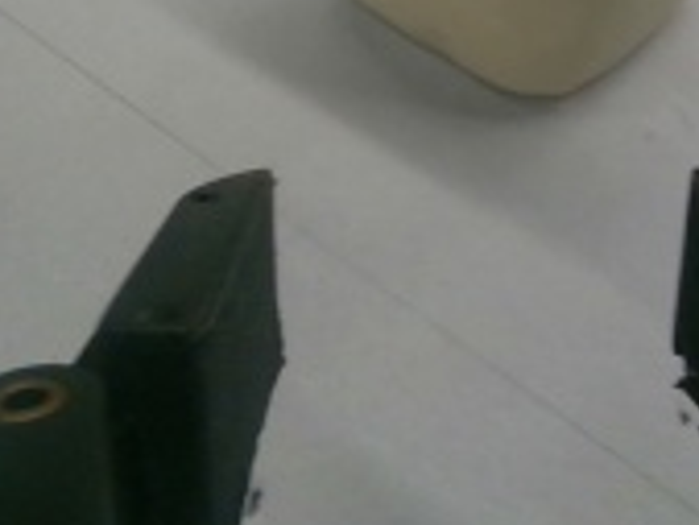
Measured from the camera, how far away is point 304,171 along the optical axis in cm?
20.6

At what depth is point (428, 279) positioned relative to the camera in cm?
18.9

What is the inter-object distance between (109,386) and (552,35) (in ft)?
0.488

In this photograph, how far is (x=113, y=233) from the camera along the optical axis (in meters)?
0.197

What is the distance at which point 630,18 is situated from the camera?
0.198 meters

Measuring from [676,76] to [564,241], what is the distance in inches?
2.46

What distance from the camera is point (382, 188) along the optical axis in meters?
0.203

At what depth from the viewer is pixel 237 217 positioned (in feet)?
0.299

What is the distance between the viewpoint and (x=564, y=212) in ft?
0.650

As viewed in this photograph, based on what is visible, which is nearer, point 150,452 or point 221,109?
point 150,452

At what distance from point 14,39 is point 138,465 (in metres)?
0.186

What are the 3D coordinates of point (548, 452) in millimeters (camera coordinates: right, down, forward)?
(37, 35, 167)

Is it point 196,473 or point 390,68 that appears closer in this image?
point 196,473

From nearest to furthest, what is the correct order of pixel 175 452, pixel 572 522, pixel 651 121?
pixel 175 452
pixel 572 522
pixel 651 121

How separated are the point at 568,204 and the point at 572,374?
4.2cm

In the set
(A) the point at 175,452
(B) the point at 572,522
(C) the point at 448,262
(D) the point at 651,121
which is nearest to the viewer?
(A) the point at 175,452

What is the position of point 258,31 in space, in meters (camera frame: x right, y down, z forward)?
(-0.024, -0.061, 0.233)

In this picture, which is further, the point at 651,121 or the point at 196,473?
the point at 651,121

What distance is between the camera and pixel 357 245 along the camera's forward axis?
7.63 inches

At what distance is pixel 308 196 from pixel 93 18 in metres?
0.084

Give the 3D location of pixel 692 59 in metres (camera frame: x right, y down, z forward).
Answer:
(0.089, -0.052, 0.224)

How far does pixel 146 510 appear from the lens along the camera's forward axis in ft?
0.252

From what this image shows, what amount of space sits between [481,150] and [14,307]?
107mm
